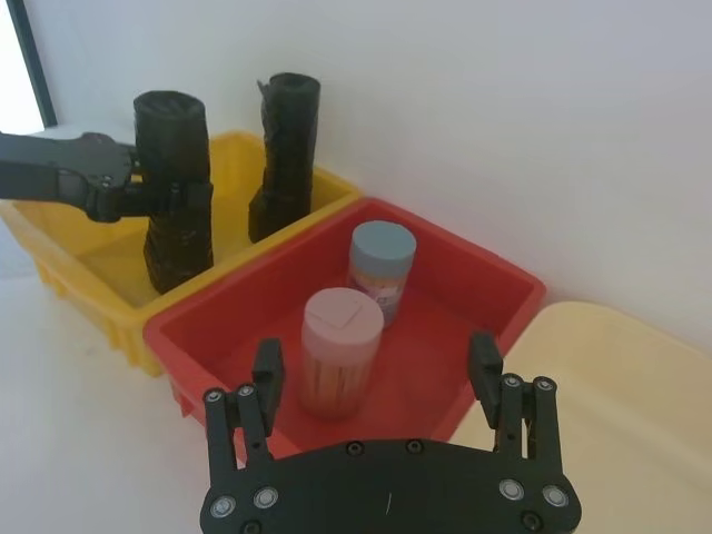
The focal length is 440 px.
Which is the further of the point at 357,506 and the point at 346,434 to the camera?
the point at 346,434

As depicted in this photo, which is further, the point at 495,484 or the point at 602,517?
the point at 602,517

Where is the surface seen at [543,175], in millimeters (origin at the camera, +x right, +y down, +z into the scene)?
(136, -68, 320)

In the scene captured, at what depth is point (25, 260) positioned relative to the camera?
1.236ft

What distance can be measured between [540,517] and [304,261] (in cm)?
27.7

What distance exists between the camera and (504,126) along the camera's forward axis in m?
0.32

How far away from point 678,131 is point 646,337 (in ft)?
0.45

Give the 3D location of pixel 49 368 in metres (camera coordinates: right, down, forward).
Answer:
(-0.218, 0.072, 0.306)

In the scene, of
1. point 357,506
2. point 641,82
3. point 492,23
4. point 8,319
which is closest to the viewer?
point 357,506

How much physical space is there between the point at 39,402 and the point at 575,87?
410mm

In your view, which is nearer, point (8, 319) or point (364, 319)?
point (364, 319)

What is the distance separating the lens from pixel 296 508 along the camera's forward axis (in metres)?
0.10

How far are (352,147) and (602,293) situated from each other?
0.25 meters

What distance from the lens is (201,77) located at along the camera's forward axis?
0.50 m

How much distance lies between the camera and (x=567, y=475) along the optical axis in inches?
11.58

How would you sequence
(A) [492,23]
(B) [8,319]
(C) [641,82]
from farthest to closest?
(B) [8,319], (A) [492,23], (C) [641,82]

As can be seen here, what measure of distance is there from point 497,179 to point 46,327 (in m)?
0.37

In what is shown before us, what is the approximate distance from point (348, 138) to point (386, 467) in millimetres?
354

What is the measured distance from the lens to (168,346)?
248 mm

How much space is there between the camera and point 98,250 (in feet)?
1.29

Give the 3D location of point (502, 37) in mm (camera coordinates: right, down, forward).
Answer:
(98, -157, 296)

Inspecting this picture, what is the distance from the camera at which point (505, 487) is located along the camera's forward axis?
0.340 feet

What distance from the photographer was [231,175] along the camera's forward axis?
1.602 ft
